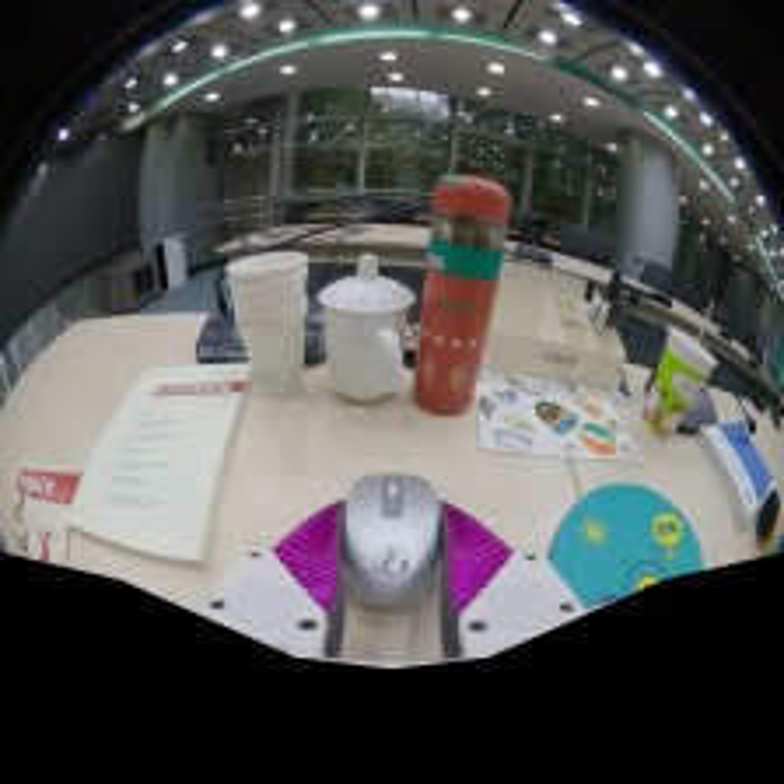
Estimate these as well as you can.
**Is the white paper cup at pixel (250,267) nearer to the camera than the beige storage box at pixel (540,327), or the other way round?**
the white paper cup

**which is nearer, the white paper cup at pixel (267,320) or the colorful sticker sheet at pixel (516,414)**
the white paper cup

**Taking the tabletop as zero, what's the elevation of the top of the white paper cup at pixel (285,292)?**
13.1cm

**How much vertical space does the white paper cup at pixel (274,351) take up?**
8.3cm

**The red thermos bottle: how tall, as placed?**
21.8cm

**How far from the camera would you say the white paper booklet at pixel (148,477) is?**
19.4cm

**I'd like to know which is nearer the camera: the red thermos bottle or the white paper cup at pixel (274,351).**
the red thermos bottle

